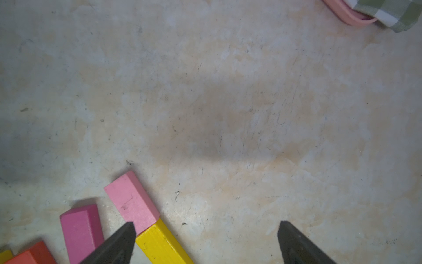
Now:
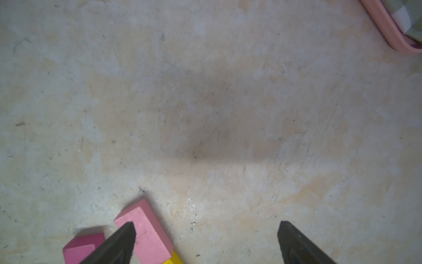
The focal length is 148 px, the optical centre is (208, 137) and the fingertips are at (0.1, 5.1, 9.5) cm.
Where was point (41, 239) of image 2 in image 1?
[42, 211]
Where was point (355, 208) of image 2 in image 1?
[332, 173]
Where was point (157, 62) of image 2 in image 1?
[137, 50]
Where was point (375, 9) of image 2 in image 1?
out of view
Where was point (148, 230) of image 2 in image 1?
[135, 196]
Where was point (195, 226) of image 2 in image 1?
[179, 195]
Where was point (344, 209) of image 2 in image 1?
[321, 174]
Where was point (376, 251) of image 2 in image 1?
[360, 216]
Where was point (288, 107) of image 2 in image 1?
[255, 82]
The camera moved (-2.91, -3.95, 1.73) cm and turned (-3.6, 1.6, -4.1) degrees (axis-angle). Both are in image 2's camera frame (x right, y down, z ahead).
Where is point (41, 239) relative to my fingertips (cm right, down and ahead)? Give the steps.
Match in image 1: (42, 211)
Lens distortion: small
Without the rotation = (42, 211) rotated by (3.6, -1.6, 4.1) degrees = (32, 190)
Shift in y = 190 - 239 = -49 px
Pixels from centre = 190 - 137 = 53 px
Depth = (focal length * move down - pixels from centre * move ahead) / shift = (148 * (-3.95) - 53 * 1.73) / (-49) = (-584.6 - 91.69) / (-49) = -676.29 / (-49) = 13.8 cm
Right of the camera ~ -15.7 cm
Down from the camera ~ 8.8 cm
Offset = (right, down, depth) - fingertips = (-15.7, 8.8, 13.8) - (0.1, 5.1, 9.5) = (-15.8, 3.7, 4.3) cm
Between the fingers? no
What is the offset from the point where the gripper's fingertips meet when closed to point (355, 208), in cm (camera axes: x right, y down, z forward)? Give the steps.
Match in image 1: (332, 173)
Lens distortion: small
Without the rotation = (332, 173) rotated by (3.6, -1.6, 4.1) degrees = (321, 171)
Shift in y = 171 - 208 = -37 px
Pixels from centre = 171 - 137 = 34 px
Depth = (focal length * move down - pixels from centre * move ahead) / shift = (148 * (-3.95) - 34 * 1.73) / (-37) = (-584.6 - 58.82) / (-37) = -643.42 / (-37) = 17.4 cm
Right of the camera ~ 17.4 cm
Down from the camera ~ 7.8 cm
Offset = (right, down, depth) - fingertips = (17.4, 7.8, 17.4) - (0.1, 5.1, 9.5) = (17.3, 2.7, 7.9) cm
Between the fingers? no
